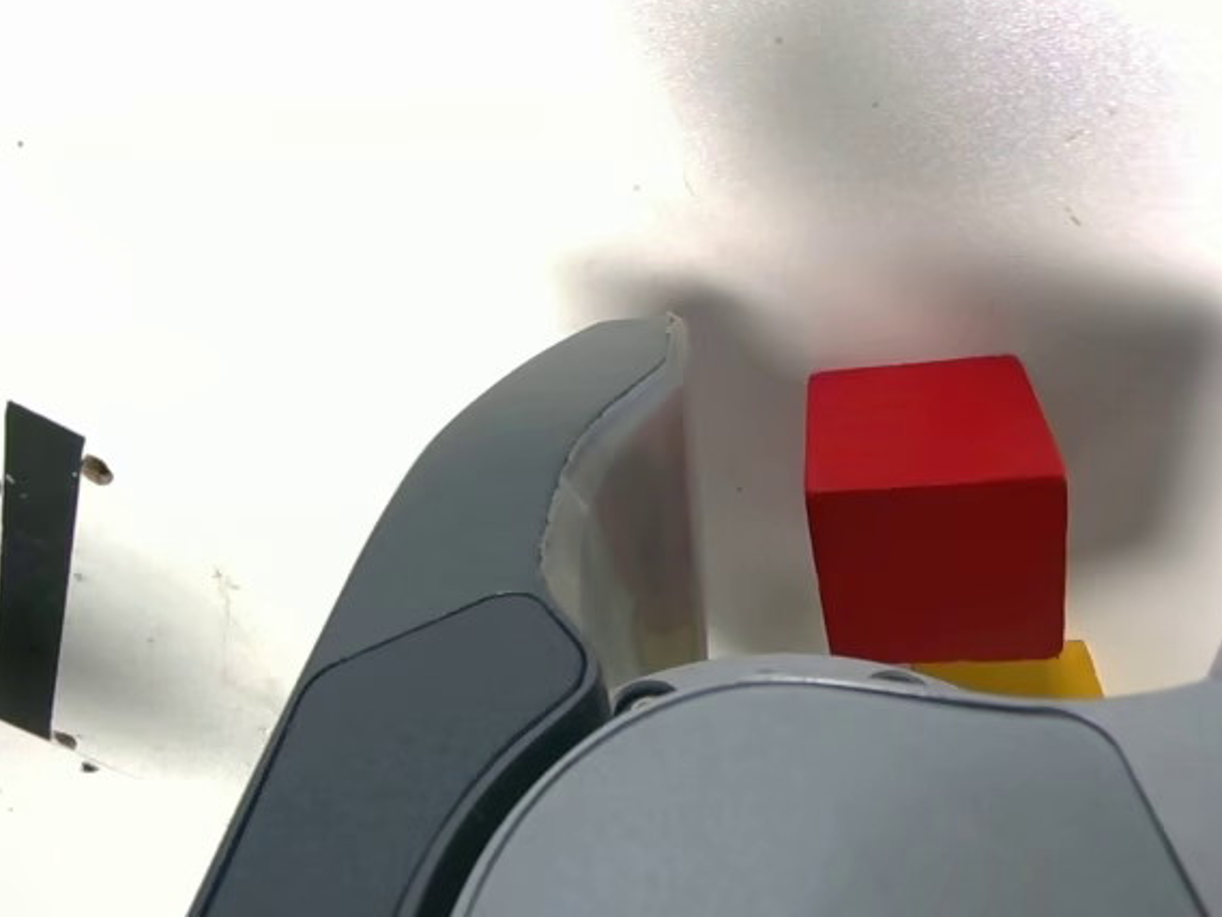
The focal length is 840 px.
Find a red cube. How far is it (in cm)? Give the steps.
Pixel: (935, 503)
Edge pixels: (808, 513), (1066, 507)
Size in pixels = √((1066 - 808)² + (513 - 507)²) = 258 px
Physical size ≈ 3.7 cm
Distance from the camera = focal length · physical size / size in pixels = 840 · 3.7 / 258 = 12.0 cm
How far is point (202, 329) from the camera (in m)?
0.184
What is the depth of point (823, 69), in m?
0.137
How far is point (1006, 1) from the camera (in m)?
0.127
